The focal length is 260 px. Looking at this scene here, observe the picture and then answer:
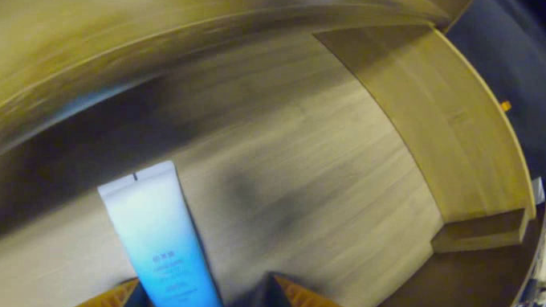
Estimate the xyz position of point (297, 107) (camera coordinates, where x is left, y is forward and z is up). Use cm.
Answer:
(-1.9, 19.5, 4.0)

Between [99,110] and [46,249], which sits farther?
[99,110]

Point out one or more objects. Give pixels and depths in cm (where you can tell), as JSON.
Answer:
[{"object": "open wooden drawer", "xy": [348, 151], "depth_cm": 19.5}, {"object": "tube", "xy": [160, 239]}]

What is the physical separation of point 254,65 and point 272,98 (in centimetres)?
3.6

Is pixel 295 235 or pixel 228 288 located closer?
pixel 228 288

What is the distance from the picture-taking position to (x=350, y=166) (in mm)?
191

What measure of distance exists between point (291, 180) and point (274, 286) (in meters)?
0.08

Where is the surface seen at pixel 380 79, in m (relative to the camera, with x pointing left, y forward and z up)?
(-0.094, 0.203, 0.072)

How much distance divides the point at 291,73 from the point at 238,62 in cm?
4.3

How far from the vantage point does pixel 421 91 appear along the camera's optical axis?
0.572 feet

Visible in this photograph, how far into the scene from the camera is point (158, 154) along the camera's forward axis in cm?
15.6

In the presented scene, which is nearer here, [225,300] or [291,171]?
[225,300]

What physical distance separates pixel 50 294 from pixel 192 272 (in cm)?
10.7

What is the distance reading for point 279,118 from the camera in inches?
7.39

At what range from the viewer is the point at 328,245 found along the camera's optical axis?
166 mm

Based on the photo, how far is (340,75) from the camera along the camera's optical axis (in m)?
0.22

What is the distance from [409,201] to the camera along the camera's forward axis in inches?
7.75

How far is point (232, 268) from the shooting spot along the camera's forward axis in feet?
0.48
